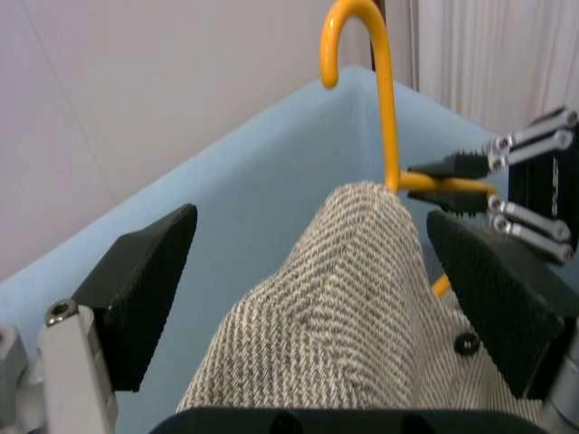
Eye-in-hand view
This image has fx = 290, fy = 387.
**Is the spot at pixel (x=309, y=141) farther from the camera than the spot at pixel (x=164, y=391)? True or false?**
True

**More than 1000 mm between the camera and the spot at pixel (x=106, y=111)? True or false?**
False

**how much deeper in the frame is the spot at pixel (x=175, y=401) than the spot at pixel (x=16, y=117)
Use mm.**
About 103 mm

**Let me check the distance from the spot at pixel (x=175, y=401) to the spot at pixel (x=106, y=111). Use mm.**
About 437 mm

